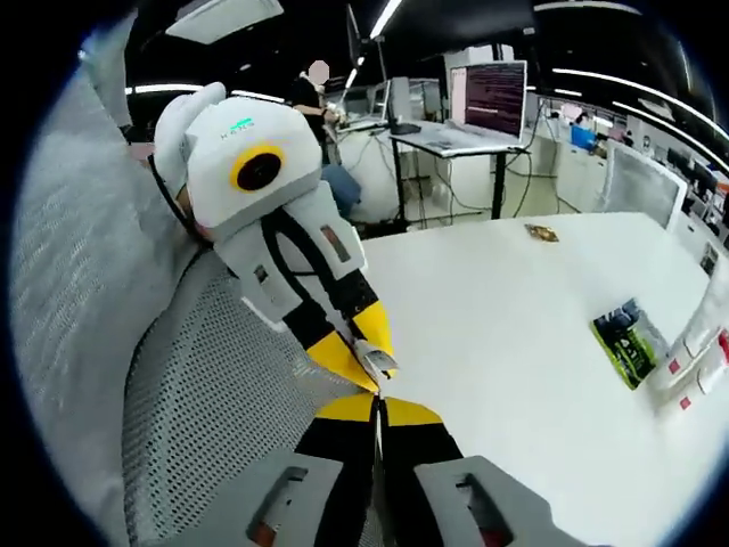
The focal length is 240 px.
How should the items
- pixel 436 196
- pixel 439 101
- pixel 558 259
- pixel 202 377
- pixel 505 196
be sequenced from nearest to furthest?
pixel 202 377 → pixel 558 259 → pixel 436 196 → pixel 505 196 → pixel 439 101

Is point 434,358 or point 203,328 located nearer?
point 203,328

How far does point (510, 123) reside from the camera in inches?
17.26

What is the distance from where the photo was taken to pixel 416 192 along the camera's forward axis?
6.900 ft

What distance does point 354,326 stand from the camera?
0.450ft

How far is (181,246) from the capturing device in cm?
13.5

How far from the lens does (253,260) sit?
125 mm

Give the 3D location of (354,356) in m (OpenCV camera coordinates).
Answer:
(-0.014, 0.040, 0.131)

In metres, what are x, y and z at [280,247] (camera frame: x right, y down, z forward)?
(-0.065, -0.025, 0.148)

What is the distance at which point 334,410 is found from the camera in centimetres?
8.8

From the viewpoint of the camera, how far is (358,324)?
0.136m

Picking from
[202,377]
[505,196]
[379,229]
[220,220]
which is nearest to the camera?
[220,220]

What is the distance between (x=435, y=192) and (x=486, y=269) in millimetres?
1820

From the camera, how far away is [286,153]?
0.295 feet

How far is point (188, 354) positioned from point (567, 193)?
121.85 inches

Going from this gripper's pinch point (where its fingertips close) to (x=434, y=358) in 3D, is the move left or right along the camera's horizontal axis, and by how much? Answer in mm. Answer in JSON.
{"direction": "right", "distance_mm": 44}

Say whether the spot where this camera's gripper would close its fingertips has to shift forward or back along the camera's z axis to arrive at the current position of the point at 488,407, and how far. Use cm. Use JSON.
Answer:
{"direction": "forward", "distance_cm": 5.6}

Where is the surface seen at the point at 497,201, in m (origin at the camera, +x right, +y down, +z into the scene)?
(0.412, -0.296, 0.737)

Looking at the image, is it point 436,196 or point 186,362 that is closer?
point 186,362

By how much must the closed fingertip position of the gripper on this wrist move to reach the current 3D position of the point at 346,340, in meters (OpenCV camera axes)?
(-0.031, -0.022, 0.016)

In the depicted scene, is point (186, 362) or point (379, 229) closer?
point (186, 362)

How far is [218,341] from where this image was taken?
0.478ft

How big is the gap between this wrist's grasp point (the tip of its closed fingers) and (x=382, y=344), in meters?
0.025

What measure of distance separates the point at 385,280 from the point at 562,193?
2930 millimetres

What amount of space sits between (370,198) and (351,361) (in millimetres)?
1652

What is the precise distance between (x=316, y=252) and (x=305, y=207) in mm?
29

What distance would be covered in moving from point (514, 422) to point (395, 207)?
1.683m
